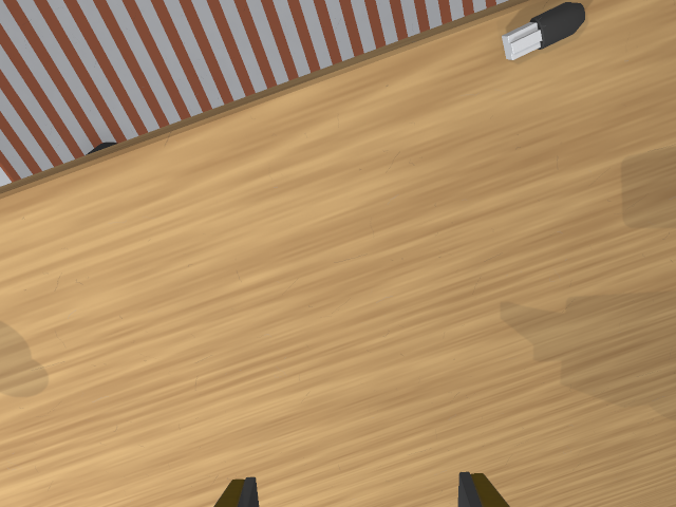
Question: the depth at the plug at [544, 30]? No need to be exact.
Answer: 8 in

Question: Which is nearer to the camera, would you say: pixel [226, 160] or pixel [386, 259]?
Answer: Pixel [226, 160]

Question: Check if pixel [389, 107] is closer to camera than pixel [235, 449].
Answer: Yes

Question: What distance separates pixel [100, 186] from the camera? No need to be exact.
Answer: 9 in

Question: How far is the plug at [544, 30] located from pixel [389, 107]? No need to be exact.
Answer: 3 in

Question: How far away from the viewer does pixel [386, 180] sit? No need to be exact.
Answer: 10 in

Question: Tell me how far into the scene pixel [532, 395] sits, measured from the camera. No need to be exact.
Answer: 14 in

